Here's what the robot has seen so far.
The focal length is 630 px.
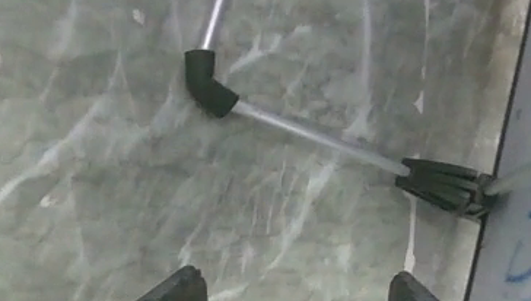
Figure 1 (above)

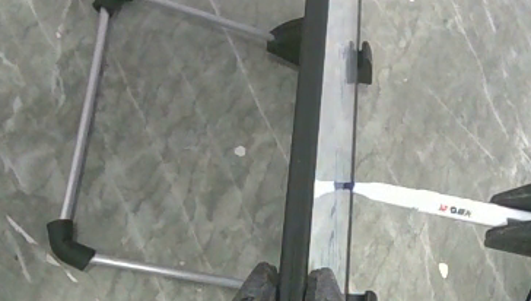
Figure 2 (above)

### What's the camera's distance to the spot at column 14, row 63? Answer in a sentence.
The spot at column 14, row 63 is at a depth of 31 cm.

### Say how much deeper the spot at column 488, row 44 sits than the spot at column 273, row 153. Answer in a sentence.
The additional distance from the camera to the spot at column 488, row 44, beyond the spot at column 273, row 153, is 16 cm.

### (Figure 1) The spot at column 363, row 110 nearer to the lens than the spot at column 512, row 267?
No

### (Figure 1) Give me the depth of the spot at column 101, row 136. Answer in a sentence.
The spot at column 101, row 136 has a depth from the camera of 22 cm.

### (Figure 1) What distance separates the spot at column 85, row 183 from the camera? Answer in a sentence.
The camera's distance to the spot at column 85, row 183 comes out to 21 cm.

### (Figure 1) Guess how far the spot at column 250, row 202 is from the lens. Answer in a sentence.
The depth of the spot at column 250, row 202 is 24 cm.

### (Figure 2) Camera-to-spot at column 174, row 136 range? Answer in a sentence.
The camera's distance to the spot at column 174, row 136 comes out to 34 cm.

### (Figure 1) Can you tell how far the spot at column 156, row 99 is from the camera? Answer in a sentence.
The spot at column 156, row 99 has a depth from the camera of 23 cm.

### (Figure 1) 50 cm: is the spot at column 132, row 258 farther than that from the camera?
No

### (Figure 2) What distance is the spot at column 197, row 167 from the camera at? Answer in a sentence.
The z-distance from the camera to the spot at column 197, row 167 is 34 cm.

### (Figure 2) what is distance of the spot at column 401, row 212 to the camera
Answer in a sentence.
The estimated depth of the spot at column 401, row 212 from the camera is 41 cm.

